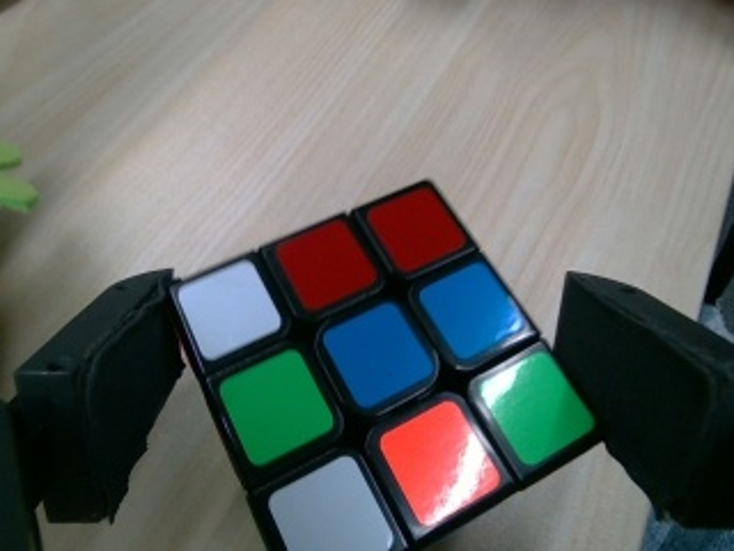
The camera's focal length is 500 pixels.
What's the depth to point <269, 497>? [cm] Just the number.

7.3

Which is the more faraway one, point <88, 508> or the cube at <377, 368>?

cube at <377, 368>

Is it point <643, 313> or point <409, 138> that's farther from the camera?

point <409, 138>

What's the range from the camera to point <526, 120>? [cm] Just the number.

19.1

